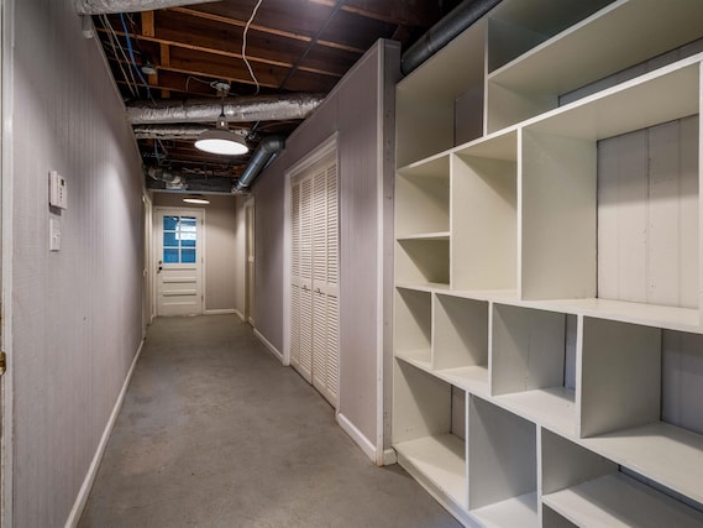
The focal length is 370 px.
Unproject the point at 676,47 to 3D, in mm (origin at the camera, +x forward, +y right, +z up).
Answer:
(1310, 1134, 754)

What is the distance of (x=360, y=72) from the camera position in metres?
2.38

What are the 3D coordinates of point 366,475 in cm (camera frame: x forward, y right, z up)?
(212, 8, -120)

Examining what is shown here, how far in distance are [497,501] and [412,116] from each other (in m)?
2.06

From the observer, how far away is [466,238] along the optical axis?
1764mm

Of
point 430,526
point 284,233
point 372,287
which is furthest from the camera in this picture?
point 284,233

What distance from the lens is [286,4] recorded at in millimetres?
2127

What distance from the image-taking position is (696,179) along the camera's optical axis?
126 cm

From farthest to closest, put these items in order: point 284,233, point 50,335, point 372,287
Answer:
point 284,233, point 372,287, point 50,335

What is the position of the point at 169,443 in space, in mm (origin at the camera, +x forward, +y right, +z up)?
(2471, -1203, -1186)

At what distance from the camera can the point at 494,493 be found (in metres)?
1.72

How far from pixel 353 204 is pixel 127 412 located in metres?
2.39

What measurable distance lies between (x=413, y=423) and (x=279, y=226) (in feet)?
9.27

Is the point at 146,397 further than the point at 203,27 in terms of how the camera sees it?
Yes

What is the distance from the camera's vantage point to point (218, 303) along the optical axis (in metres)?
7.71

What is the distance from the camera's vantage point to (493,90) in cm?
160

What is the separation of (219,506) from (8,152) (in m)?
1.75

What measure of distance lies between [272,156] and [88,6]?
285 centimetres

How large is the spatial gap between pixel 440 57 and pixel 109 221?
7.74 feet

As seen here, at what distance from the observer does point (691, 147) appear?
127 centimetres

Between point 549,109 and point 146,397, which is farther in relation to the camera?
point 146,397

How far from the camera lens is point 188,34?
2.34 meters

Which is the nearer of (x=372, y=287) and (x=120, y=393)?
(x=372, y=287)
